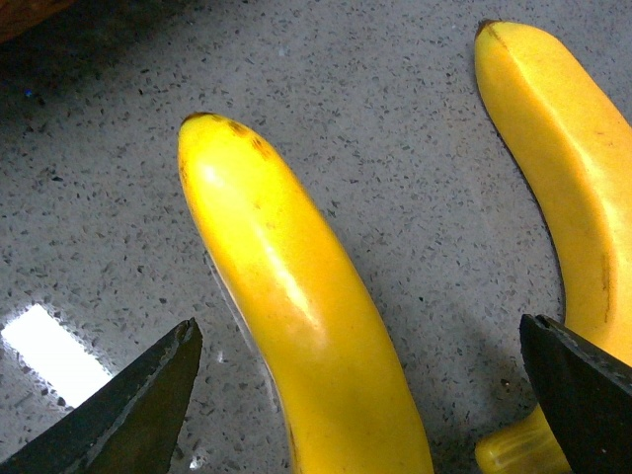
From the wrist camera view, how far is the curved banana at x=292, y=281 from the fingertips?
2.0 cm

